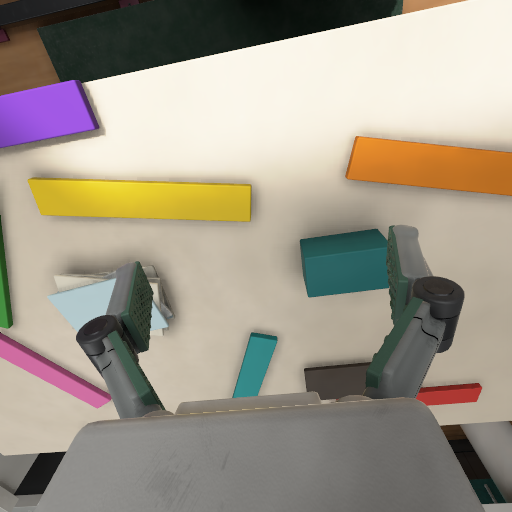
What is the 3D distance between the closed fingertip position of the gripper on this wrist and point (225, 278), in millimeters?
242

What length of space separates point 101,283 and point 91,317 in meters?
0.07

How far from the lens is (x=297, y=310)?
1.385 feet

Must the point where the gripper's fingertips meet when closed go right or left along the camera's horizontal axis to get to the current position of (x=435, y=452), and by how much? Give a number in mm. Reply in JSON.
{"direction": "right", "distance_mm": 27}

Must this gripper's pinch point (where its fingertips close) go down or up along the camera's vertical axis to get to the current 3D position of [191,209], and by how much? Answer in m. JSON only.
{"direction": "up", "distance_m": 0.059}

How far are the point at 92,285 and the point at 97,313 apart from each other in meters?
0.05

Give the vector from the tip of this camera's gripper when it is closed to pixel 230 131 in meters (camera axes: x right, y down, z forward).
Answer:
(-0.031, -0.138, 0.137)

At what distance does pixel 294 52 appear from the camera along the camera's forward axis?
0.850ft

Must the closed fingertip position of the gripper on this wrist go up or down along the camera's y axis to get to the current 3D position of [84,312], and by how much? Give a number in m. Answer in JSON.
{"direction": "down", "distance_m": 0.078}

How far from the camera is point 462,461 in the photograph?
194.4 centimetres

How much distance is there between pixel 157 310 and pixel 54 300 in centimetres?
14.3

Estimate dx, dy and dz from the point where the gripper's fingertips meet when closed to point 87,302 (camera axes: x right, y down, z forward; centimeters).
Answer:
(-23.9, 6.2, 22.4)

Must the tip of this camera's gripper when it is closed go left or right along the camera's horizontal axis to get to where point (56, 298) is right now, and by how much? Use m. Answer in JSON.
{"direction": "left", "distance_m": 0.281}

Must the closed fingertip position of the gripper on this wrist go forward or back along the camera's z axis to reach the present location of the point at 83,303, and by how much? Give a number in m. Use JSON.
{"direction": "forward", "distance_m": 0.225}

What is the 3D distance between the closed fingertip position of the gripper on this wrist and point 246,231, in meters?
0.20

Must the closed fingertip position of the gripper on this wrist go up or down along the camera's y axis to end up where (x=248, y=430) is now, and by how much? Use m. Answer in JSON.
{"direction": "down", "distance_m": 0.031}

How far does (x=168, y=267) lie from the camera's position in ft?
1.27

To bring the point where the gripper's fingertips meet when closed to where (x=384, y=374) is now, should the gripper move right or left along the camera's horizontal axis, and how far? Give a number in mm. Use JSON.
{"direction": "right", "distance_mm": 32}

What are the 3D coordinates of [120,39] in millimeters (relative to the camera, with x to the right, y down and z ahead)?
(-422, -674, 850)

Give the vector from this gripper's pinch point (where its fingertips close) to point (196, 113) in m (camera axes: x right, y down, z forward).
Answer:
(-0.066, -0.153, 0.129)
